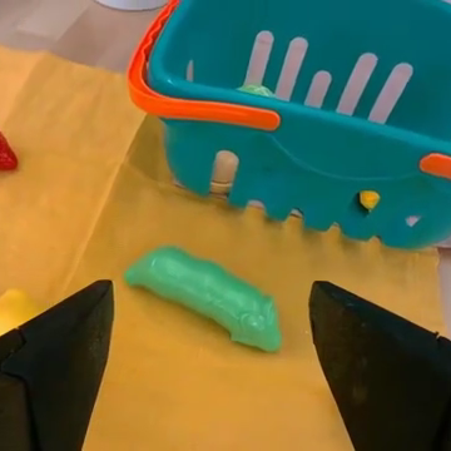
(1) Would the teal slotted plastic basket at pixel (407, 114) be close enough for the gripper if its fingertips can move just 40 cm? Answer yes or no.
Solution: yes
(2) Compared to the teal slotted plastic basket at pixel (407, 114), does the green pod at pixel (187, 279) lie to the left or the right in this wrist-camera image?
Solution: left
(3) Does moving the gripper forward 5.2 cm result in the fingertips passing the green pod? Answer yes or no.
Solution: no
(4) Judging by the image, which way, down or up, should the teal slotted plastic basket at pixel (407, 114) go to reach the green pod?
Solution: down
